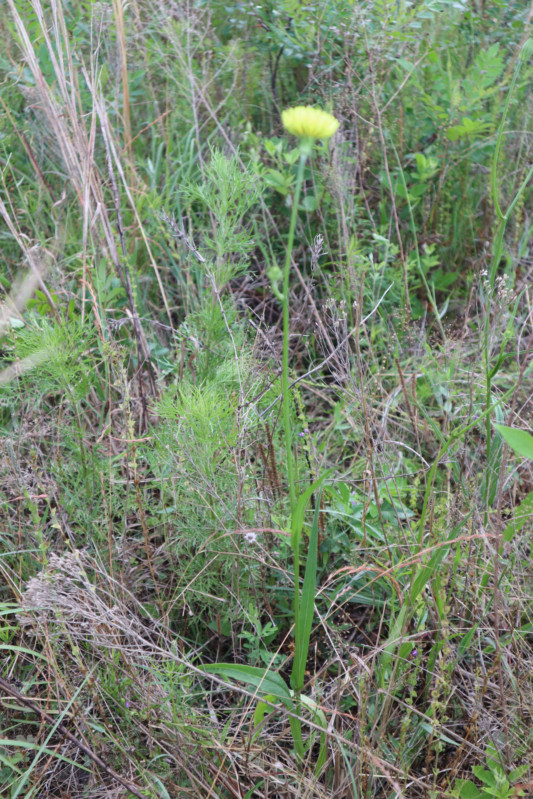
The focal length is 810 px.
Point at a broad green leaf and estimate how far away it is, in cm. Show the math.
Location: (307, 602)
Opposite edges: (297, 690), (319, 487)
Apparent span = sqrt((319 - 297)**2 + (690 - 487)**2) = 204 px
Physical span ~ 15.5 cm
Depth = focal length * physical span / apparent span = 810 * 15.5 / 204 = 61.5 cm
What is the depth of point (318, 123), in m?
0.483
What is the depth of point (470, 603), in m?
0.740
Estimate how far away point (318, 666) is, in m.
0.754
